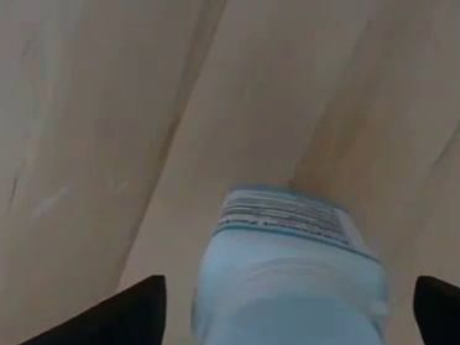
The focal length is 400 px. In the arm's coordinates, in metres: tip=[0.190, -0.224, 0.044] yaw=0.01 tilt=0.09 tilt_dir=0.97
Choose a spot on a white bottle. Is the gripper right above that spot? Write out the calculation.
White bottle: pixel (288, 315)
Where the gripper would land: (296, 295)
Error right in the image ≈ -0.006 m
Error up in the image ≈ 0.009 m (measured parallel to the ground, though from here the point appears below the landing spot)
Image right, in the arm's axes = (cos(yaw), sin(yaw)) = (cos(0.01), sin(0.01)) = (1.000, 0.010)
Image up, in the arm's axes = (-sin(yaw), cos(yaw)) = (-0.010, 1.000)
Move = error right × image right + error up × image up = -0.006 × (1.000, 0.010) + 0.009 × (-0.010, 1.000) = (-0.006, 0.009) m
New position = tip + move = (0.190, -0.224) + (-0.006, 0.009) = (0.184, -0.215) m
Length of the move = √((-0.006)² + 0.009²) = 0.011 m
Lined up (within 0.02 m)? 0.011 < 0.02, so yes
